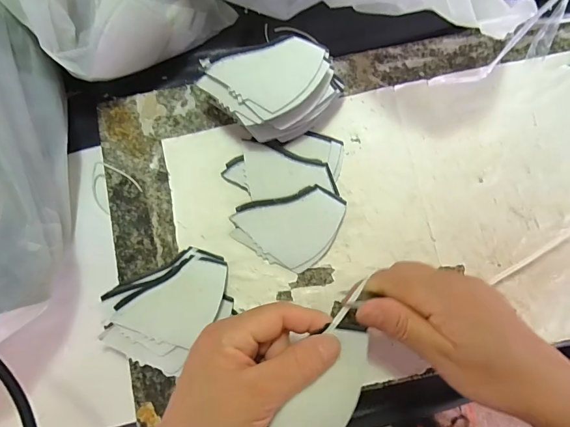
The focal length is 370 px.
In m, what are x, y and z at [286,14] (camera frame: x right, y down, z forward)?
(0.001, -0.201, 0.377)

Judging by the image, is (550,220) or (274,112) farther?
(550,220)

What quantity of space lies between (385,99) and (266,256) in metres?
0.185

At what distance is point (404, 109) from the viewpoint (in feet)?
1.144

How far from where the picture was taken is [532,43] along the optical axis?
0.363 m

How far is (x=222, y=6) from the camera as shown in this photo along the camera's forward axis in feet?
1.261

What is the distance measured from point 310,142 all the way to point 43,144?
23.4 centimetres

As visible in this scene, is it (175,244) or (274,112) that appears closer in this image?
(274,112)

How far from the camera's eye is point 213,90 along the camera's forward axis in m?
0.308

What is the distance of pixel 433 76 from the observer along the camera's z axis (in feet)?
1.175

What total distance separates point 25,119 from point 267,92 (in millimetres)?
198

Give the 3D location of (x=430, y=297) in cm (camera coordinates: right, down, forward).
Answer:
(9.3, 5.4, 23.8)

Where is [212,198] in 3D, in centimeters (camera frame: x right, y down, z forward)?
(-6.5, -1.4, 33.3)

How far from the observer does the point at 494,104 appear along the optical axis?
1.157ft

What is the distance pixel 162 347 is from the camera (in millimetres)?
302

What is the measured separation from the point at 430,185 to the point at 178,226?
0.748 feet

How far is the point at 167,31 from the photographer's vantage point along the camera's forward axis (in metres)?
0.343

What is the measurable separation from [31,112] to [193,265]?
0.186 metres

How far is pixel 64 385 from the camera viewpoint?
327 mm

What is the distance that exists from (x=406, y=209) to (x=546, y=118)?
16.1cm

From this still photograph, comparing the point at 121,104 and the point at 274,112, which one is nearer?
the point at 274,112
